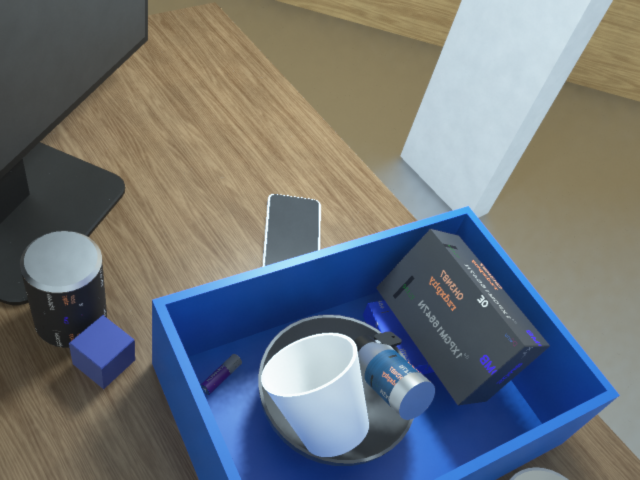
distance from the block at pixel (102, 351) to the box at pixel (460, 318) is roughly 36.2 centimetres
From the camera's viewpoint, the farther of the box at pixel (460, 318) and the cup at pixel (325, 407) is the box.
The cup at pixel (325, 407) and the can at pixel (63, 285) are 26.8 centimetres apart.
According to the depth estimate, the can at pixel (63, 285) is 61.6 centimetres from the camera.
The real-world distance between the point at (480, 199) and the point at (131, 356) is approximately 159.9 centimetres.
